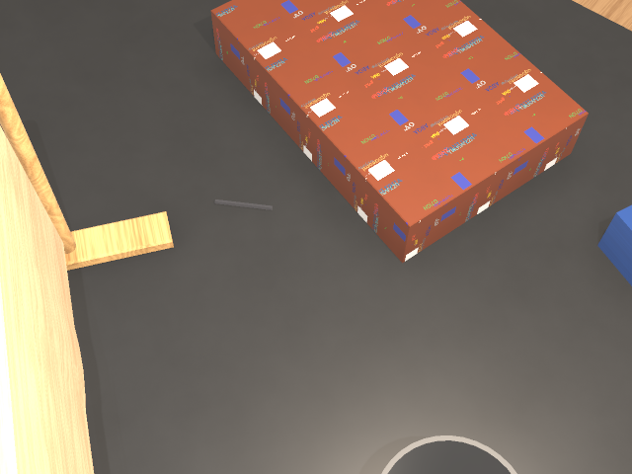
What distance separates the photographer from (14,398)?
352mm

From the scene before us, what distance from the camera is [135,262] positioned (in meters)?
0.675

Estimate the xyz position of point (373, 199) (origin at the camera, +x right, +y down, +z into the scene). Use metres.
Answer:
(0.045, -0.029, 0.661)

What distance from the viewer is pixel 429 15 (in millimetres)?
745

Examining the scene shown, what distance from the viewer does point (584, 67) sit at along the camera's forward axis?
2.592 ft

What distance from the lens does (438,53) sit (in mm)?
721

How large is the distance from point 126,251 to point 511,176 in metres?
0.312

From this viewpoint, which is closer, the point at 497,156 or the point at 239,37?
the point at 497,156

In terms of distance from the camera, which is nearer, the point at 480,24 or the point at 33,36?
the point at 480,24

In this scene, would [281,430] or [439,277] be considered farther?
[439,277]

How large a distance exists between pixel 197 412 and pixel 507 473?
0.765 ft

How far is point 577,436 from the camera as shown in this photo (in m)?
0.605

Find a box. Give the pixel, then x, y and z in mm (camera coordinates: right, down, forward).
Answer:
(401,105), at (69, -107, 691)

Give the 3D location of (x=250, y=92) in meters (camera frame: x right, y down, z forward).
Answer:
(-0.059, -0.131, 0.769)

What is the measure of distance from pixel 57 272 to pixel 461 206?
12.38 inches

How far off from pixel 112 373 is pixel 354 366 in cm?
17.8

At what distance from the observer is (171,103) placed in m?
0.761

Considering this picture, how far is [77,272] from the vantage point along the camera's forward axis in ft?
2.198
